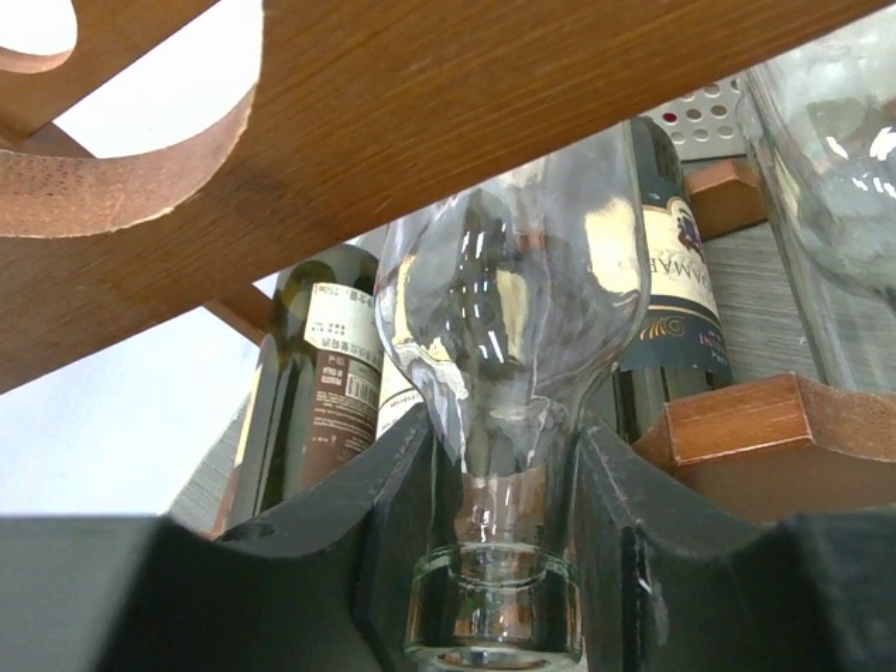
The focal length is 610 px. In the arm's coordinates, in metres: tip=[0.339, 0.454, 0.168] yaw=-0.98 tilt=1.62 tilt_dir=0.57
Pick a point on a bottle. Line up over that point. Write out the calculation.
Bottle: pixel (672, 366)
Where the gripper would land: (501, 420)
Error right in the picture ≈ 0.030 m
Error up in the picture ≈ 0.061 m
Picture right, in the arm's axes = (cos(yaw), sin(yaw)) = (cos(-0.98), sin(-0.98)) = (0.557, -0.830)
Picture up, in the arm's axes = (-sin(yaw), cos(yaw)) = (0.830, 0.557)
Move = error right * picture right + error up * picture up = 0.030 * (0.557, -0.830) + 0.061 * (0.830, 0.557) = (0.067, 0.009) m
Goal = tip + move = (0.339, 0.454) + (0.067, 0.009) = (0.406, 0.463) m
Distance to move = sqrt(0.067^2 + 0.009^2) = 0.068 m
Lined up before moving (within 0.02 m)? 0.068 >= 0.02, so no
